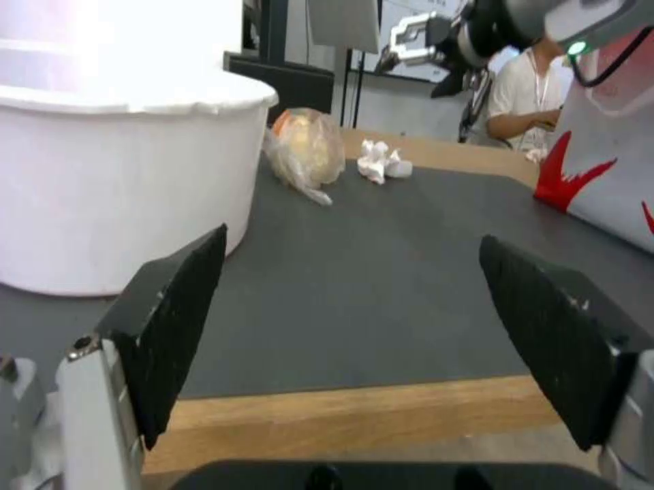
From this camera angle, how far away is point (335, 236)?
30.8 cm

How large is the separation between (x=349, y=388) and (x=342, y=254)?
12.0cm

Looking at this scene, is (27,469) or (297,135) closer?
(27,469)

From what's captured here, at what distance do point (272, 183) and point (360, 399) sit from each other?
257 mm

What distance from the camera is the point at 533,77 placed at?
1989 mm

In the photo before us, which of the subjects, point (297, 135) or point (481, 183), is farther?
point (481, 183)

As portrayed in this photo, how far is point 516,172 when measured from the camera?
0.67 meters

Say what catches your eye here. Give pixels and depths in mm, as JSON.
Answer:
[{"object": "bowl", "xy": [122, 177], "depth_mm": 165}]

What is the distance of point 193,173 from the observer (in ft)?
0.62

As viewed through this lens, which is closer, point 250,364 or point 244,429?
point 244,429

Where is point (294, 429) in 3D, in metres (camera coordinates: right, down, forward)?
(-0.016, 0.067, 0.162)

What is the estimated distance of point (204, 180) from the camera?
0.645 ft

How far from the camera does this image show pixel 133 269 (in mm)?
190

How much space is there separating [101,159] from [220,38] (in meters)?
0.62

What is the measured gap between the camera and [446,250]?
12.65 inches

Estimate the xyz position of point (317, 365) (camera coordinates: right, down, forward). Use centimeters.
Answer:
(-0.5, 5.0, 18.5)

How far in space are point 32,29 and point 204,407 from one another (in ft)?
2.53

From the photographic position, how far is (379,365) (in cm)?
19.3
